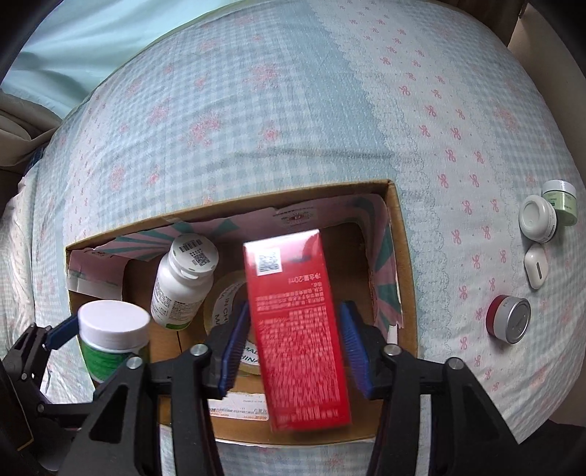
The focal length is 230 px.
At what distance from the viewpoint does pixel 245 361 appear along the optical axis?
0.184 m

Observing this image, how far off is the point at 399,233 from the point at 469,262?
0.509 feet

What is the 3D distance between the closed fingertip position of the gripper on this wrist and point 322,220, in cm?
7.8

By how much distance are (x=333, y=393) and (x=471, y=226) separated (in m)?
0.225

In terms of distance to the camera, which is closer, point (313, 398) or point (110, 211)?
point (313, 398)

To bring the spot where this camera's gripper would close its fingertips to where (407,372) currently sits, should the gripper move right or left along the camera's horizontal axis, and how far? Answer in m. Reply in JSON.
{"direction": "right", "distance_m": 0.036}

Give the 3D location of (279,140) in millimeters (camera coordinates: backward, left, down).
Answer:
(-217, 15, -116)

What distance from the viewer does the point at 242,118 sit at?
225mm

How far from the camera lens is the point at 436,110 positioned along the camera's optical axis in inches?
7.48

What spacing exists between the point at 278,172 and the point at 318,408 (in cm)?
20.5

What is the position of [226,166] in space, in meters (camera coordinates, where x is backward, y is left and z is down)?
(-0.225, 0.073, -0.092)

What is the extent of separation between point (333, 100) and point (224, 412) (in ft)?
1.077

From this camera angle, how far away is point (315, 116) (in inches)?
8.37

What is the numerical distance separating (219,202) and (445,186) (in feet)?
0.718

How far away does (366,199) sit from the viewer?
0.130 m

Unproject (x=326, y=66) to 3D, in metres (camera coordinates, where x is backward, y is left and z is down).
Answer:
(-0.211, -0.042, -0.234)

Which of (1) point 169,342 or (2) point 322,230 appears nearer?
(2) point 322,230

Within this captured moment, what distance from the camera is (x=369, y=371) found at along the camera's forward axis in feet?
0.218

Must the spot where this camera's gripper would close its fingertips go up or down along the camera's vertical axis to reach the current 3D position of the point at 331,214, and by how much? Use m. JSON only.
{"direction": "up", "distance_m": 0.063}

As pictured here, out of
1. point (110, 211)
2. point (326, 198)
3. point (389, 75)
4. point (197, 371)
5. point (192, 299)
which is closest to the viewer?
point (197, 371)

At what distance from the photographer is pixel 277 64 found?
0.221m

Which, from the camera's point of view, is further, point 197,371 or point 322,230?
point 322,230

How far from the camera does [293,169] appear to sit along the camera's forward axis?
0.216 metres

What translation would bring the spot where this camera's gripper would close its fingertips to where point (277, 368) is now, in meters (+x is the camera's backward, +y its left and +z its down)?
(0.048, 0.007, 0.011)

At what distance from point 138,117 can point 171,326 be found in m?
0.333

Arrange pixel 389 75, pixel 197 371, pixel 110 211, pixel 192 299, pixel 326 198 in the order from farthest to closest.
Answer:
1. pixel 110 211
2. pixel 389 75
3. pixel 192 299
4. pixel 326 198
5. pixel 197 371

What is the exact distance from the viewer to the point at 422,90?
192 millimetres
